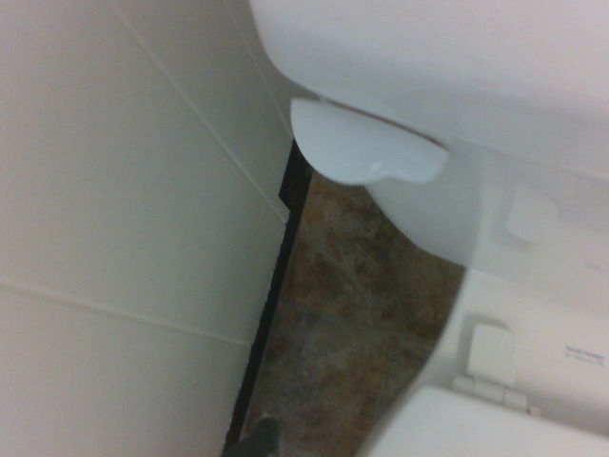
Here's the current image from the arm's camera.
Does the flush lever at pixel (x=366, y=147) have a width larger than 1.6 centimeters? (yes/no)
yes
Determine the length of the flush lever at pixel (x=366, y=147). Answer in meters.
It's about 0.068 meters long.
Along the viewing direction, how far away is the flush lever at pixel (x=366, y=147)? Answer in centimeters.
It's roughly 25.3 centimeters from the lens.
